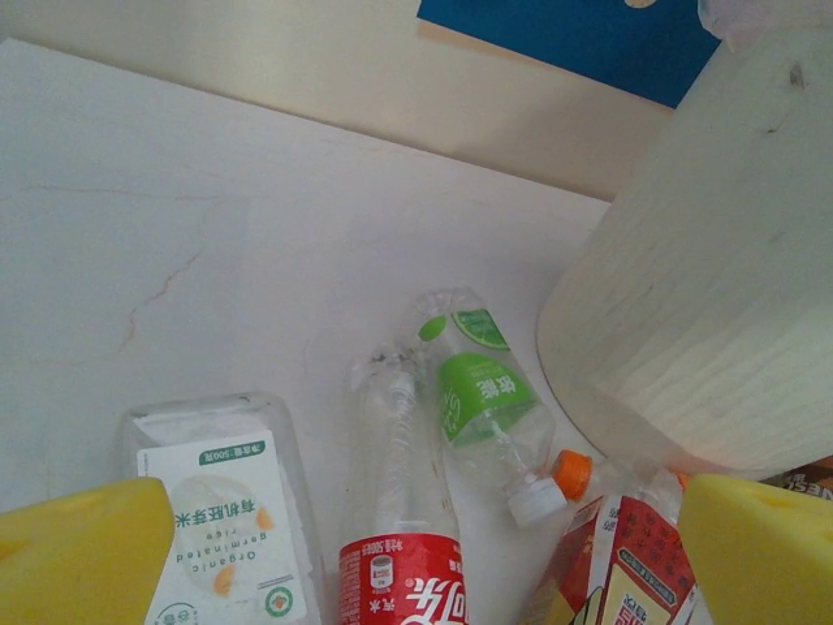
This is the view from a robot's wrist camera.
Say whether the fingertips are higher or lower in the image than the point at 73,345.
The fingertips are lower in the image.

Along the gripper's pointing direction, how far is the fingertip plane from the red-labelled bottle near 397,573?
Roughly 8.8 cm ahead of the tips.

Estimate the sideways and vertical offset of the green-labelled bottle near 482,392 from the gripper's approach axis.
In the gripper's frame, pointing the fingers straight at the green-labelled bottle near 482,392 calls for a shift of 3.6 cm to the right and 10.8 cm down.

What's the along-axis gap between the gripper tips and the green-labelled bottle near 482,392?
Roughly 19.1 cm.

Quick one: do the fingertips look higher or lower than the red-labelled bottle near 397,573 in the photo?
The fingertips are higher in the photo.

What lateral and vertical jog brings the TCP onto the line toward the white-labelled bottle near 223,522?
8.7 cm to the left and 10.8 cm down in the gripper's frame.

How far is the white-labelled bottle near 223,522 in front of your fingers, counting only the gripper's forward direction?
The white-labelled bottle near 223,522 is 9.1 cm ahead.

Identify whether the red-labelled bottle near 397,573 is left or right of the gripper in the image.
Left.

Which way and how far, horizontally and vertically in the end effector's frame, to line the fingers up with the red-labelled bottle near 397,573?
The alignment correction needed for the red-labelled bottle near 397,573 in the gripper's frame is 1.1 cm to the left and 13.6 cm down.

